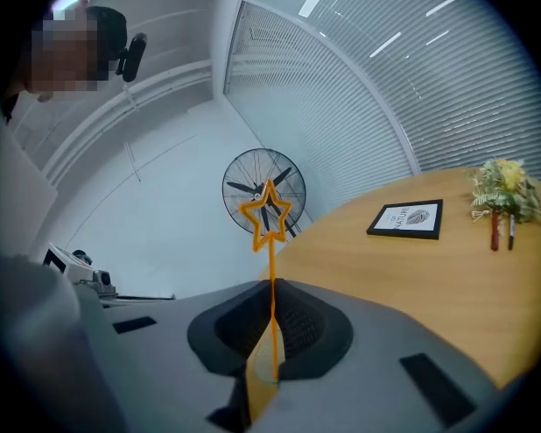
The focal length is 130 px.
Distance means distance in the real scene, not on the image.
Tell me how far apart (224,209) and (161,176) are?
2.695 feet

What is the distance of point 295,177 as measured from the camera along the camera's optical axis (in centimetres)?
99.5

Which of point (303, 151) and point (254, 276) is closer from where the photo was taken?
point (303, 151)

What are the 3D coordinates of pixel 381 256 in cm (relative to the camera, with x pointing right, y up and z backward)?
(26.5, -9.7, -25.5)

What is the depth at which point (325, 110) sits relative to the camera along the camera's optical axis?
0.628 meters

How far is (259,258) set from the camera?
1.486 m

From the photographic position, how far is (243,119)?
1288 mm

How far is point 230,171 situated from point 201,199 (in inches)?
19.23

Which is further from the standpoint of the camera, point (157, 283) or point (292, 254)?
point (157, 283)

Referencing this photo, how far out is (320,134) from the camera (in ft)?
2.516

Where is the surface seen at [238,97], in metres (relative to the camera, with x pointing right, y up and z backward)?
(-0.346, 1.258, -1.100)

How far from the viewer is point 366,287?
0.722 ft

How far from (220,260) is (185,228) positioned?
1.664 ft

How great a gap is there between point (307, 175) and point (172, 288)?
1.812 metres

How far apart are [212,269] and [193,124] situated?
1.748 m

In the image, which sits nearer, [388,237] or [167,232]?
[388,237]

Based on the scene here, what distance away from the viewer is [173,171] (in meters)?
1.245

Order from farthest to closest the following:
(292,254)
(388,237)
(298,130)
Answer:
(298,130) > (292,254) > (388,237)

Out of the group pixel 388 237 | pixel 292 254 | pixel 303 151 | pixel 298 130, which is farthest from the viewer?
pixel 303 151

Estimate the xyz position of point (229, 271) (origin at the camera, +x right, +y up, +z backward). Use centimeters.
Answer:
(-44.8, -60.3, -137.2)

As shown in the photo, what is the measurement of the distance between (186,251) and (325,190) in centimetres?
148.8

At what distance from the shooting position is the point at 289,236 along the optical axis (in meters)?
1.427

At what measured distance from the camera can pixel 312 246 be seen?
0.504 meters
